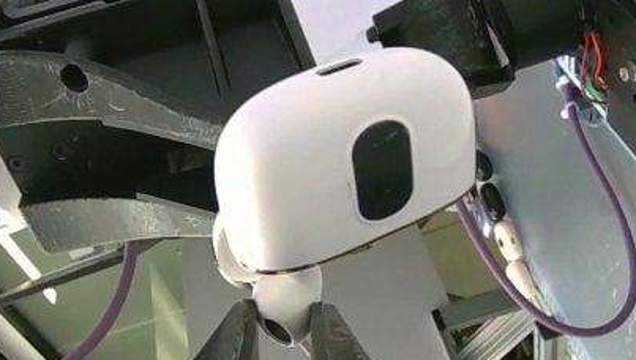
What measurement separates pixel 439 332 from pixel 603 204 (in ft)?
6.570

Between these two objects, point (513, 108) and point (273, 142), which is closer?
point (273, 142)

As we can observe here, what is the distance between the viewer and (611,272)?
627 millimetres

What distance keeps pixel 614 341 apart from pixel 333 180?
645 mm

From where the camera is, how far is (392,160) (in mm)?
124

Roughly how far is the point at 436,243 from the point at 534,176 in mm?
2157

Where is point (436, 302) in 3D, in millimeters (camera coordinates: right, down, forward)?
(452, 471, 2620)

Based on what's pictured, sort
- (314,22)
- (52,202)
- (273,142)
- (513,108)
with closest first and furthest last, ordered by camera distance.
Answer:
(273,142), (52,202), (513,108), (314,22)

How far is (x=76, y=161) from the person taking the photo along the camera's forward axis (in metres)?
0.224

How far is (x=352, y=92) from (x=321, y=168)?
0.57 inches

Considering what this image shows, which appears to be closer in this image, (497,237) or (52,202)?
(52,202)

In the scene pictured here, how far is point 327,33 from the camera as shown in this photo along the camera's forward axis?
2.802 ft

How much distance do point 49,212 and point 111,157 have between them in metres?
0.027

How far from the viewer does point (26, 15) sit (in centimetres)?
20.9

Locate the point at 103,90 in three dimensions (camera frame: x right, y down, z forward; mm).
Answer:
(-58, -24, 182)

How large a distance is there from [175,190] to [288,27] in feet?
0.189

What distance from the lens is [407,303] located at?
2632 mm

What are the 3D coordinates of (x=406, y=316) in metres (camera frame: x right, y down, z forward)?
(0.334, 0.521, 2.590)

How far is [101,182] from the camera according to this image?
0.721ft

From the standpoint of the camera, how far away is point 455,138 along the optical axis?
12.9cm

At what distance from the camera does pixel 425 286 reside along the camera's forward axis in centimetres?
267.9

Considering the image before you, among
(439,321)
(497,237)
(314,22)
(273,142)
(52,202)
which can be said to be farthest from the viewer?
(439,321)

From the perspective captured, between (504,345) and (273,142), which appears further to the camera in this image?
(504,345)
